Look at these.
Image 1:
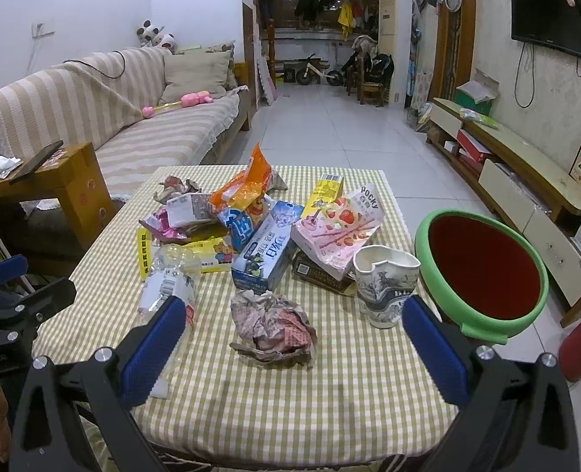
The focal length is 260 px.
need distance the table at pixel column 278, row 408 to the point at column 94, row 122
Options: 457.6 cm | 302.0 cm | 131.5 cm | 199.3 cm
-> 131.5 cm
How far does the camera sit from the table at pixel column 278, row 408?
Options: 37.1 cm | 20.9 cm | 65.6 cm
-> 20.9 cm
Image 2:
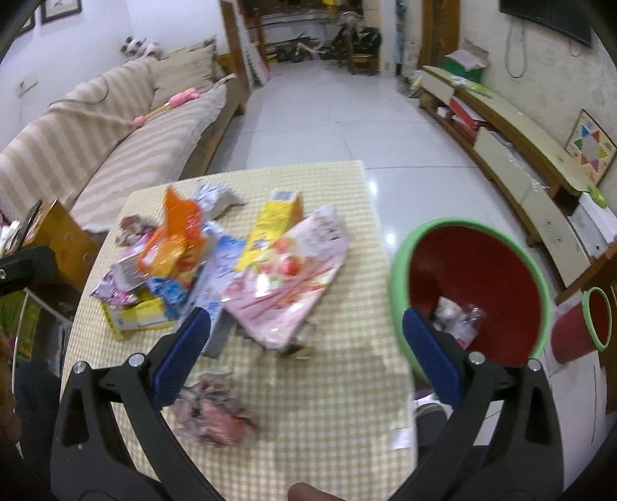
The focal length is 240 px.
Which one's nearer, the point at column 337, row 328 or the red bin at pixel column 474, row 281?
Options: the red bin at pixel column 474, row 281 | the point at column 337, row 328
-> the point at column 337, row 328
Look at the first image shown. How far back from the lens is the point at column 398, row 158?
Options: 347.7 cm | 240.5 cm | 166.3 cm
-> 166.3 cm
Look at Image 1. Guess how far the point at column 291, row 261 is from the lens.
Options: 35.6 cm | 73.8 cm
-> 35.6 cm
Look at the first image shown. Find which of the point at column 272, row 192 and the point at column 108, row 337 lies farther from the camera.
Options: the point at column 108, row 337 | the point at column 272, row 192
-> the point at column 272, row 192
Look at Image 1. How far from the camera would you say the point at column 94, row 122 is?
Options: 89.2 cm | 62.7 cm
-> 89.2 cm
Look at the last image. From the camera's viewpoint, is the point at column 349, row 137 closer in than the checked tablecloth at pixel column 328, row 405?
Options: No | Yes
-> No
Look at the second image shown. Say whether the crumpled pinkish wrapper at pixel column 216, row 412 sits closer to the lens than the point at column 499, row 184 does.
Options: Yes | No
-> Yes
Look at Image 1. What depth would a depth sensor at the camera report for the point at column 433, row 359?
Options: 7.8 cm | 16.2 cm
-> 7.8 cm
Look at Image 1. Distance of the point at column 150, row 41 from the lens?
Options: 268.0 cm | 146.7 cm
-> 146.7 cm
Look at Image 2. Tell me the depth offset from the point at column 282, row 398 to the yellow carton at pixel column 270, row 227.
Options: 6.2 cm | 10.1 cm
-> 6.2 cm
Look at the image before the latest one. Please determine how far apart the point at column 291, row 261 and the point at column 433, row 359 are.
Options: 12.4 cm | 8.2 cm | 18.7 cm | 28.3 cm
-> 28.3 cm
